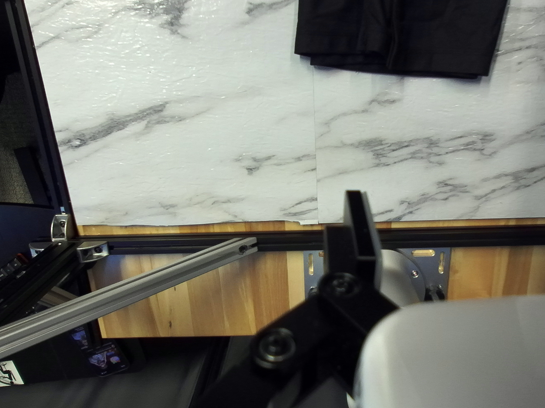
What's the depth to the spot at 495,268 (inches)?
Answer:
~21.4 inches.
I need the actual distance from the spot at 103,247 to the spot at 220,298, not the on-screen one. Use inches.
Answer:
~6.4 inches.
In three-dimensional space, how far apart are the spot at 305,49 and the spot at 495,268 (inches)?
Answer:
~14.3 inches.
